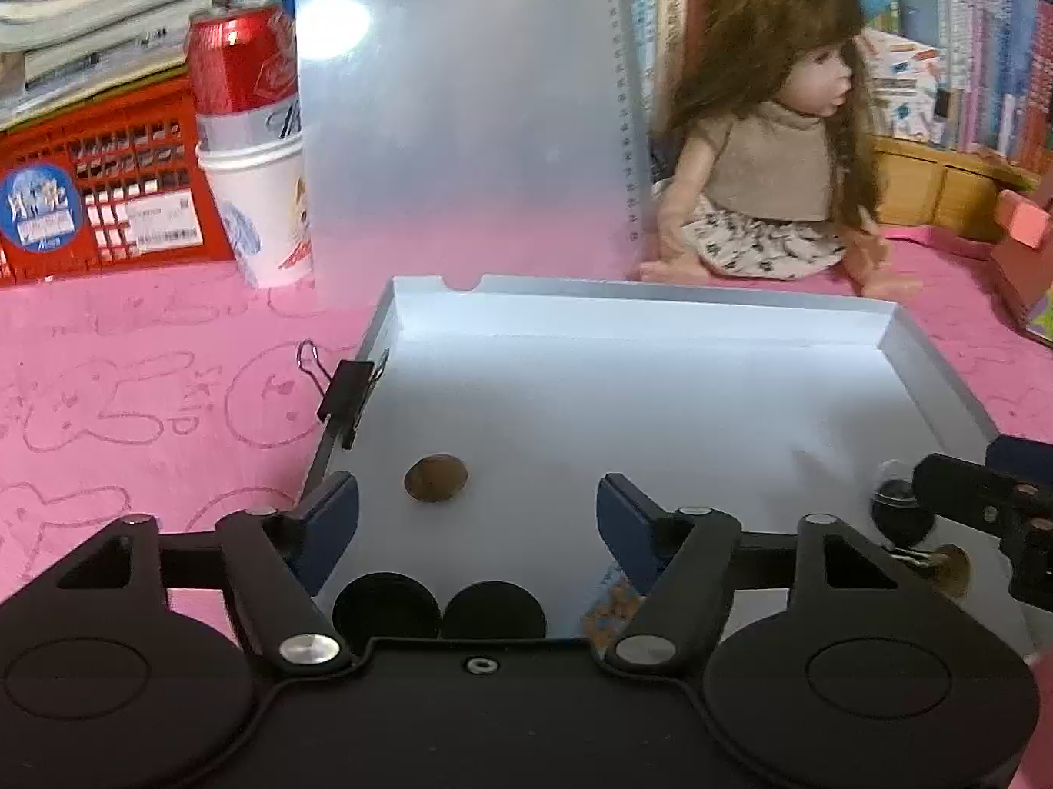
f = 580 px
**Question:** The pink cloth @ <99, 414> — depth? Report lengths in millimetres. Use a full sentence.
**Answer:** From the lens, the pink cloth @ <99, 414> is about 258mm away.

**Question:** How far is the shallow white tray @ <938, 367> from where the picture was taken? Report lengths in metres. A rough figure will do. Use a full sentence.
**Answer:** The estimated depth of the shallow white tray @ <938, 367> from the camera is 0.24m.

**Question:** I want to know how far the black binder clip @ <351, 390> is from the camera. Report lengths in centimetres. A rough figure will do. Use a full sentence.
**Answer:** Along the camera's viewing axis, the black binder clip @ <351, 390> is 22cm out.

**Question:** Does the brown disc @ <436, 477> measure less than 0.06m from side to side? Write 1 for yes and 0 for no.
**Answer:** 1

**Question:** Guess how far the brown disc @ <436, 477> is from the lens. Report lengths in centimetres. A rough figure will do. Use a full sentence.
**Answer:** The range from the camera to the brown disc @ <436, 477> is 21cm.

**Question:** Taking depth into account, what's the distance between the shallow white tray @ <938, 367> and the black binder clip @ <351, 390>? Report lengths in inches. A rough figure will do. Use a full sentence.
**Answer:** The black binder clip @ <351, 390> lies at a distance from the shallow white tray @ <938, 367> of about 12in.

